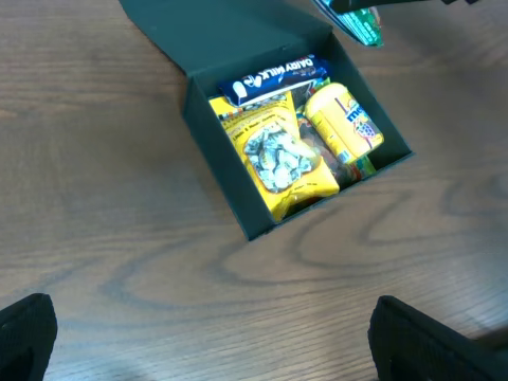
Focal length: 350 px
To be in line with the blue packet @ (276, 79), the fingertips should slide 81 mm to the right.
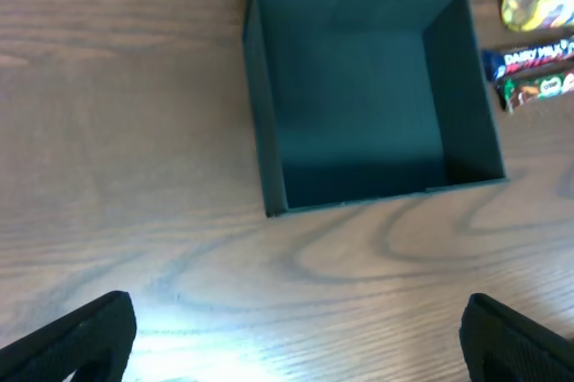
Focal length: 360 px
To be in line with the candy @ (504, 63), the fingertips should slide 227 mm to the right.
